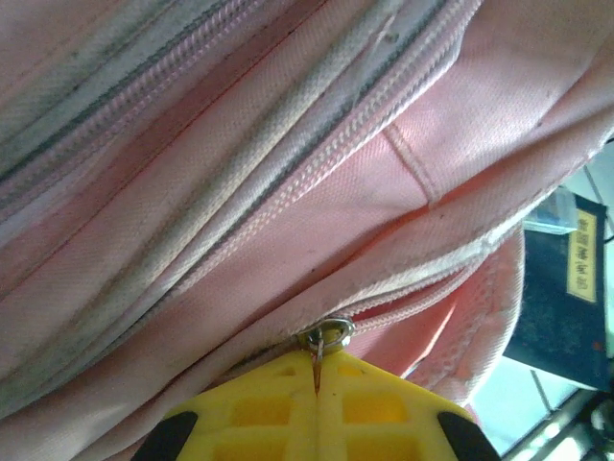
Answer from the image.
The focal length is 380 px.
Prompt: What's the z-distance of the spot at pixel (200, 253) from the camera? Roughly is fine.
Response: Roughly 7 centimetres

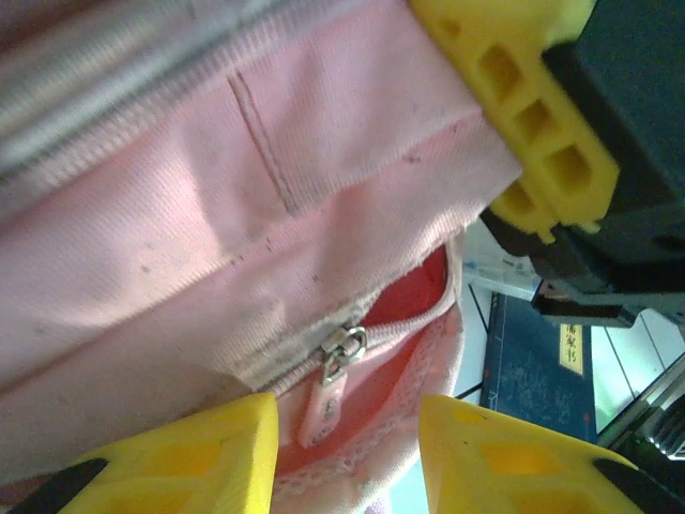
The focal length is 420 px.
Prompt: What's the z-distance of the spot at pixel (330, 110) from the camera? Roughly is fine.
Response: Roughly 8 centimetres

